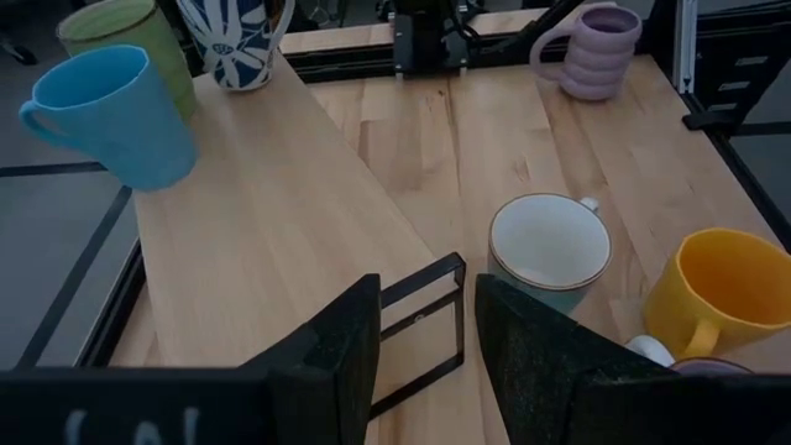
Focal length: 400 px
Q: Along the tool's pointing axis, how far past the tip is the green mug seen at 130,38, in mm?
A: Around 292 mm to go.
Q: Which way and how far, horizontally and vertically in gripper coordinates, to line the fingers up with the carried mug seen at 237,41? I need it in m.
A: It's 0.164 m left and 0.092 m up.
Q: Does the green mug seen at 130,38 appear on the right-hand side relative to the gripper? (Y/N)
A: N
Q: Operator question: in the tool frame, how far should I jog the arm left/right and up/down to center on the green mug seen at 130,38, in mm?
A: Shift 250 mm left and 92 mm up.
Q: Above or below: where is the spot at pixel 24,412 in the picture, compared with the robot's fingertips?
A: The spot at pixel 24,412 appears below the robot's fingertips in the picture.
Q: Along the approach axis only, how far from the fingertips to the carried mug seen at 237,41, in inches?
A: Roughly 12.5 in.
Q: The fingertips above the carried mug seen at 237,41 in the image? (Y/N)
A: N.
